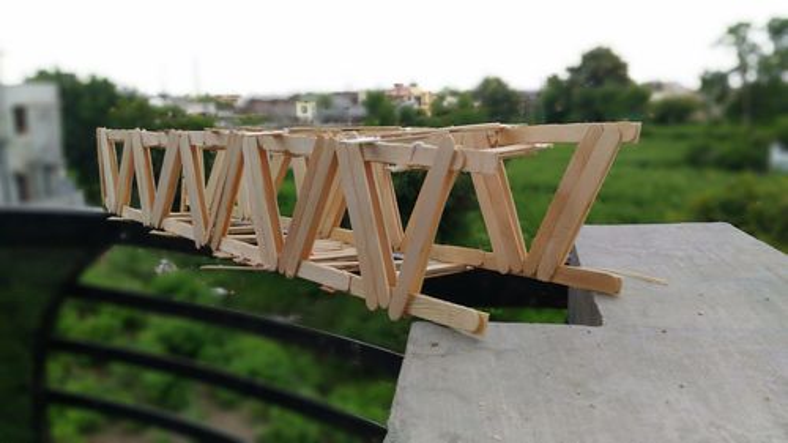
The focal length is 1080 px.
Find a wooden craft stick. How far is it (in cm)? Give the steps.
Location: (424, 227)
Edge pixels: (396, 319), (449, 137)
Apparent span = sqrt((449 - 396)**2 + (319 - 137)**2) = 190 px
True span ~ 11.8 cm
Distance from the camera = focal length * true span / apparent span = 1080 * 11.8 / 190 = 67.1 cm
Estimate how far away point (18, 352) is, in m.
0.796
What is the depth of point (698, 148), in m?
0.723
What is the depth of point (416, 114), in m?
0.979
